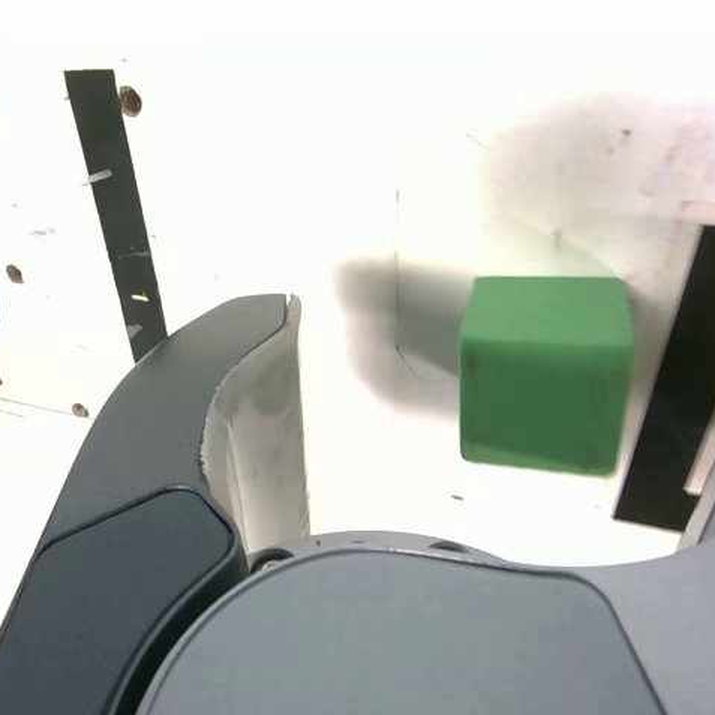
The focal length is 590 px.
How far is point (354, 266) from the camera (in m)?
0.192
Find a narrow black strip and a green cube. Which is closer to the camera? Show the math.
Narrow black strip: pixel (93, 93), depth ~ 19.3 cm
Green cube: pixel (546, 344), depth ~ 14.1 cm
Comparison: 14.1 < 19.3
Closer: green cube
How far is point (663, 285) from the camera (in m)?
0.161
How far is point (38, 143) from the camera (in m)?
0.211
